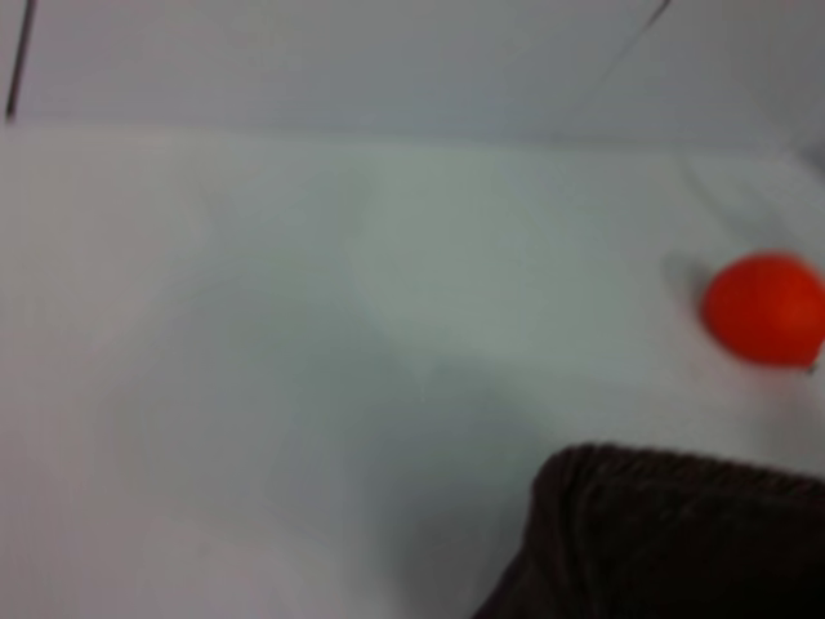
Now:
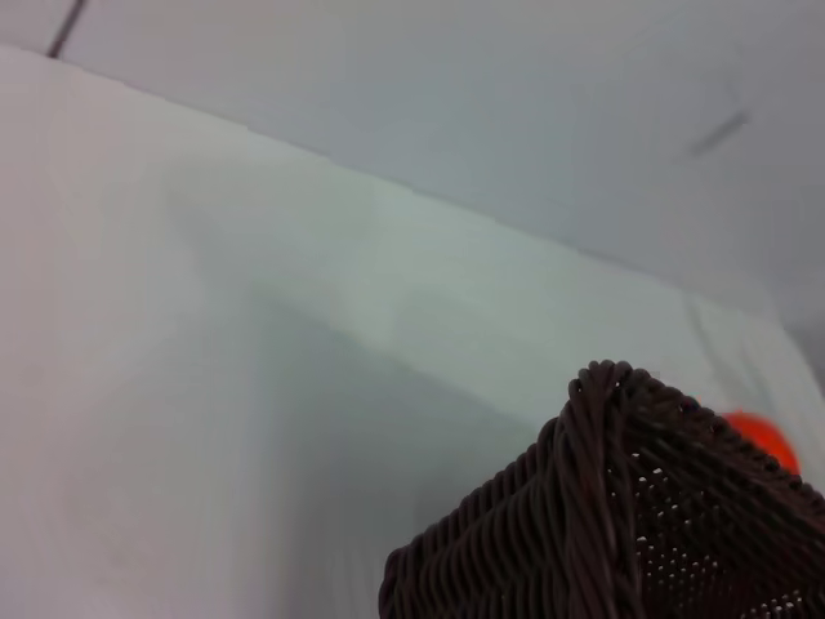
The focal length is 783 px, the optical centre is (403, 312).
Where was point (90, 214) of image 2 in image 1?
[87, 257]
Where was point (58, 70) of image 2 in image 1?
[17, 130]
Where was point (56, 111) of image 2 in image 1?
[26, 170]
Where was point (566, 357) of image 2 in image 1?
[570, 254]
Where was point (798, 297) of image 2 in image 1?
[792, 123]
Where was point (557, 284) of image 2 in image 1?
[546, 185]
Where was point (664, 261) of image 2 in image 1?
[647, 129]
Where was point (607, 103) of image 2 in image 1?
out of view
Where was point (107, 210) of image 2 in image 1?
[101, 249]
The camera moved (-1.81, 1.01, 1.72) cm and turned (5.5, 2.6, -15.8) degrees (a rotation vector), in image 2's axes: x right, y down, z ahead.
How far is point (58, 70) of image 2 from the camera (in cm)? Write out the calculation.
Same point in image 1: (17, 130)
Lens distortion: small
Corrected for the turn = (17, 130) rotated by (-5.5, -2.6, 15.8) degrees = (37, 102)
Disparity in y = 102 − 70 = 32 px
Pixels from centre = 102 − 312 = -210 px
Depth = (focal length × move down − pixels from centre × move ahead) / disparity = (783 × 1.01 − (-210) × 1.72) / 32 = (790.83 − (-361.2)) / 32 = 1152.03 / 32 = 36.0 cm
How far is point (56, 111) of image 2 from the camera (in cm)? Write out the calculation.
Same point in image 1: (26, 170)
Lens distortion: small
Corrected for the turn = (26, 170) rotated by (-5.5, -2.6, 15.8) degrees = (33, 142)
Disparity in y = 142 − 111 = 31 px
Pixels from centre = 142 − 312 = -170 px
Depth = (focal length × move down − pixels from centre × move ahead) / disparity = (783 × 1.01 − (-170) × 1.72) / 31 = (790.83 − (-292.4)) / 31 = 1083.23 / 31 = 34.9 cm
